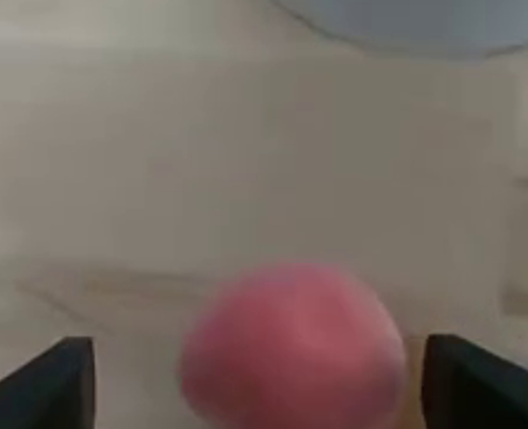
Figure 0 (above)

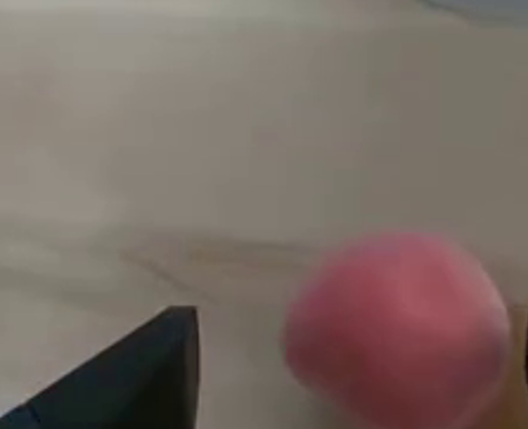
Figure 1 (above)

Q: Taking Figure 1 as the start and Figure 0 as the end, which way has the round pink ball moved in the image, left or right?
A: Left
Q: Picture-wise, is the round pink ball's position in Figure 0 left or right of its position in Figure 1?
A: Left
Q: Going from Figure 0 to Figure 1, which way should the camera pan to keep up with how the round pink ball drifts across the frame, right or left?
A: Right
